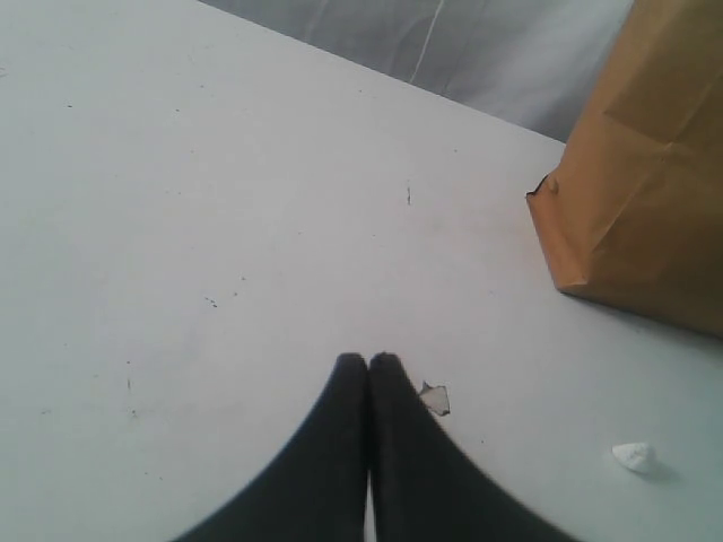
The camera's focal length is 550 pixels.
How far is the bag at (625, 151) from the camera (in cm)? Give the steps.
True size ~ 21.5 cm
Edges: (625, 24), (625, 308)
Size in pixels = 308 - 24 = 284 px
Distance = focal length * true size / size in pixels = 550 * 21.5 / 284 = 41.6 cm
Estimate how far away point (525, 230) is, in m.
0.504
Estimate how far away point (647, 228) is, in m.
0.392
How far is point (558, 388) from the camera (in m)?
0.366
